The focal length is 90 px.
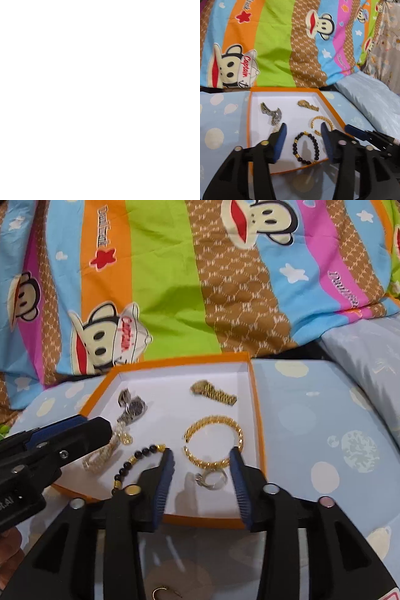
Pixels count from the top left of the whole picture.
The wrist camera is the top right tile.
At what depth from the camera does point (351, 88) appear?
14.73 inches

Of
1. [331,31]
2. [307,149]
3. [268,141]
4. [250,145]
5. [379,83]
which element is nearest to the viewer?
[268,141]

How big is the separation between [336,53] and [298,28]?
10.81 inches

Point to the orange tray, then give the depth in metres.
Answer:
[286,88], 0.268 metres

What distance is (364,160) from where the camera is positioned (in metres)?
0.054

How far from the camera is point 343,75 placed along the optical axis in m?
0.454

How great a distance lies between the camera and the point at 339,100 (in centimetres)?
34.2

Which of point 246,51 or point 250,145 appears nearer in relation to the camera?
point 250,145

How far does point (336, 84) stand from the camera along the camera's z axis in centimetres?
40.2

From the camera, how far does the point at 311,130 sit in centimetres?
20.6

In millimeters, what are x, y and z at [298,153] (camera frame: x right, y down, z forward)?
(-2, 98, 155)

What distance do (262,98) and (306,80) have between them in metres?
0.206

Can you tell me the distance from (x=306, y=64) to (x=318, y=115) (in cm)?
23.9

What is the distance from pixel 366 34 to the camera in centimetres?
54.9

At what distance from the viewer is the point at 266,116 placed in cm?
20.4

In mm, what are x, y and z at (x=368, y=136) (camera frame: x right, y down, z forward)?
(124, 67, 132)

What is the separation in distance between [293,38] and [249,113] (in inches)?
13.38

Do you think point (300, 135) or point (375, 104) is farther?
point (375, 104)
